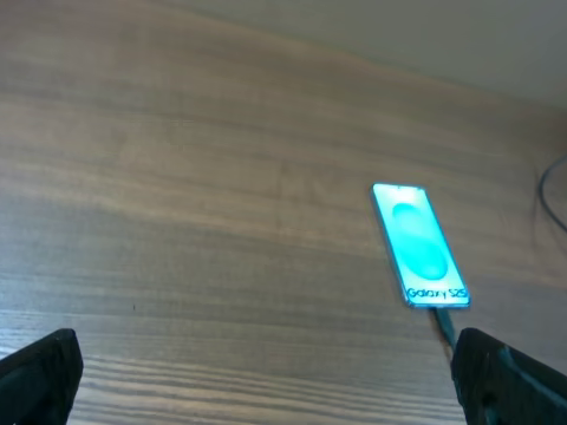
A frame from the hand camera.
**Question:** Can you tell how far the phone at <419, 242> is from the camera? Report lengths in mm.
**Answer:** Roughly 393 mm from the viewpoint.

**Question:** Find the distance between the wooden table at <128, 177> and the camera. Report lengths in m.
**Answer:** Its depth is about 0.35 m.

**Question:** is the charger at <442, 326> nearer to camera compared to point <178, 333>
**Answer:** Nope.

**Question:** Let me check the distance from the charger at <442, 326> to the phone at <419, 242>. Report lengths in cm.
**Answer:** They're about 9 cm apart.

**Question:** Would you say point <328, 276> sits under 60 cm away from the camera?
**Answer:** Yep.

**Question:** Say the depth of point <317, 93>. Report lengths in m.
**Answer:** Around 0.52 m.

